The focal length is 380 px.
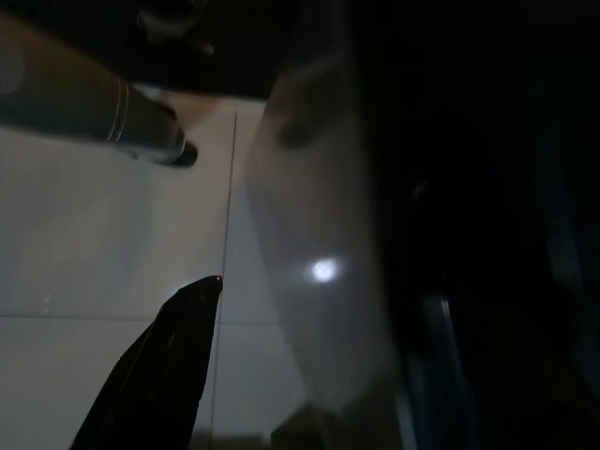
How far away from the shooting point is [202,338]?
0.090 meters

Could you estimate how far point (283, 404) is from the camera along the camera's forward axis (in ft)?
2.899

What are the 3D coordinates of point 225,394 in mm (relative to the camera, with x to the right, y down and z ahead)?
(-167, 409, 859)

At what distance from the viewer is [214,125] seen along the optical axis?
0.907 meters

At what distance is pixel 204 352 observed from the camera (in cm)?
8.9

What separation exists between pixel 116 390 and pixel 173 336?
0.015m

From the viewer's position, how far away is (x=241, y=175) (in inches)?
36.20

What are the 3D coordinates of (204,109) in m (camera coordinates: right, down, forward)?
(-0.223, -0.252, 0.902)

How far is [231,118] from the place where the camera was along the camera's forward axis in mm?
917

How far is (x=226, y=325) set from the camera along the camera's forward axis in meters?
0.878

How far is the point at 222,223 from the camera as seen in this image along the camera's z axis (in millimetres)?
903

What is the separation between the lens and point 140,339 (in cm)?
8.6

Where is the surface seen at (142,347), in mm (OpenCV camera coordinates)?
(-33, 28, 79)

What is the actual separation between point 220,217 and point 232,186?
82 millimetres
